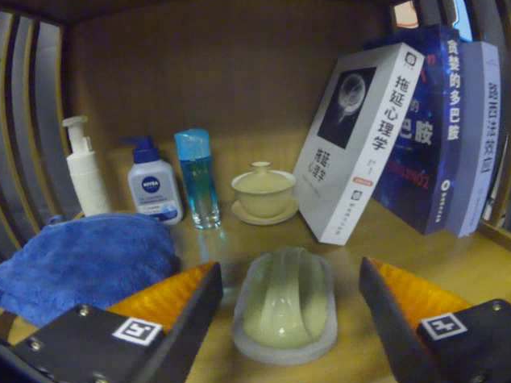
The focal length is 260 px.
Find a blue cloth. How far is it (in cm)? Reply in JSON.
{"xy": [81, 264], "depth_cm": 13.4}
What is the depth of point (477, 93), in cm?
21.5
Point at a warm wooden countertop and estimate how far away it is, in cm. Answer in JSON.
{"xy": [479, 268], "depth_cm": 19.6}
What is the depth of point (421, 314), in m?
0.080
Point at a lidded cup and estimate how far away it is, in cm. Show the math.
Position in the image: (263, 191)
Endpoints: (234, 193), (293, 193)
Size in the image = 293 − 234 = 59 px
Real size ≈ 7.1 cm
Distance = focal length × real size ÷ size in the image = 260 × 7.1 ÷ 59 = 31.3 cm
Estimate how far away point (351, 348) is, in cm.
13.6
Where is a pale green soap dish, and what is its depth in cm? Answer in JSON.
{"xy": [284, 306], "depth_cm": 13.9}
